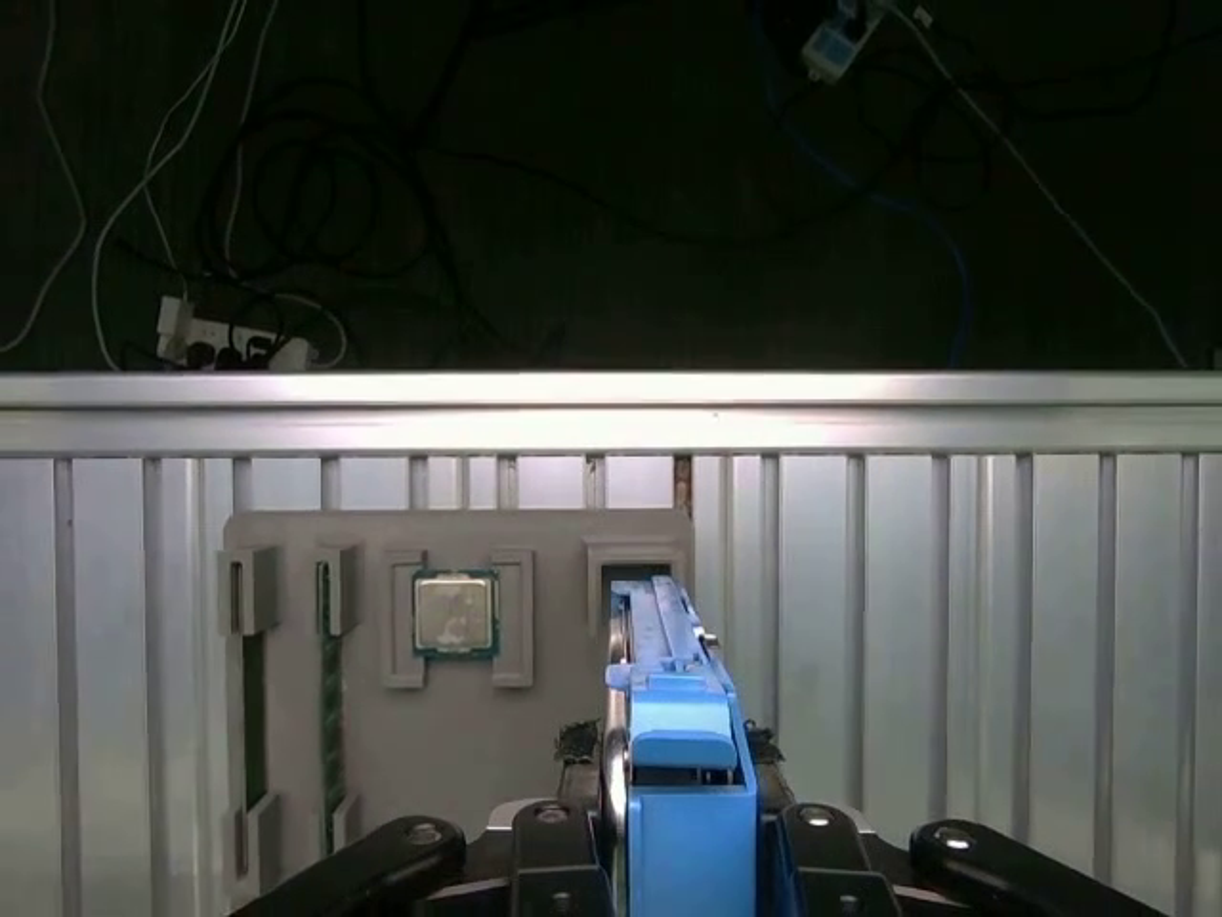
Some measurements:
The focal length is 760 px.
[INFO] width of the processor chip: 3.4 cm
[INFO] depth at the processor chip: 32.0 cm
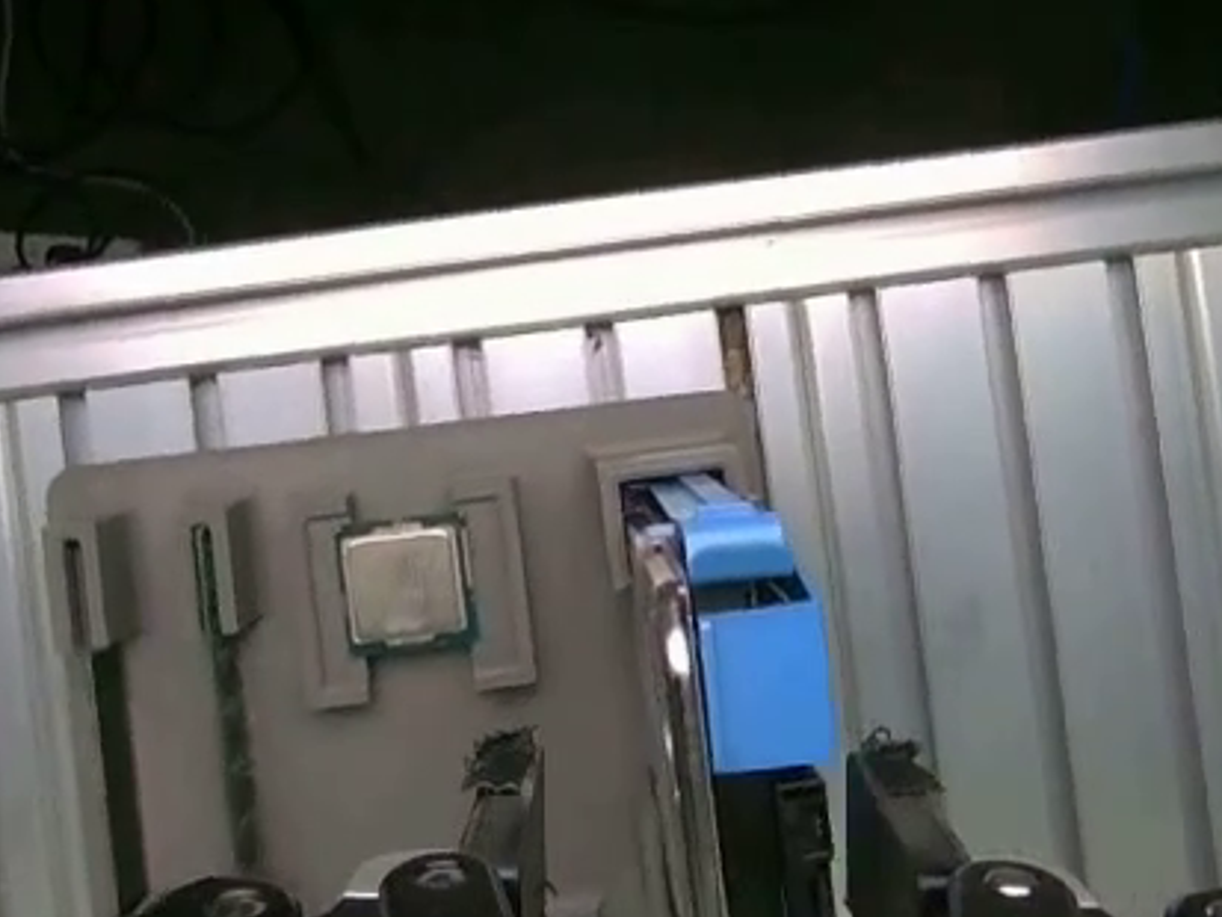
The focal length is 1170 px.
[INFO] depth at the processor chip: 32.6 cm
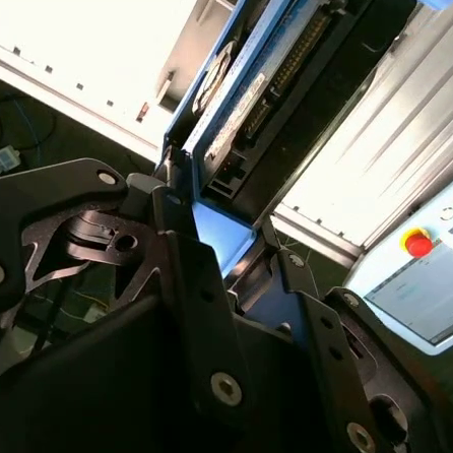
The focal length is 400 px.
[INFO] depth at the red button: 50.0 cm
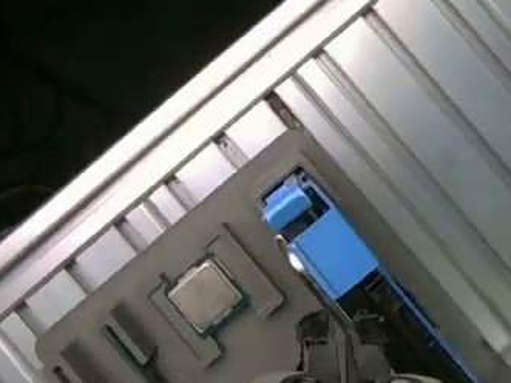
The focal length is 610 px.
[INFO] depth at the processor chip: 34.8 cm
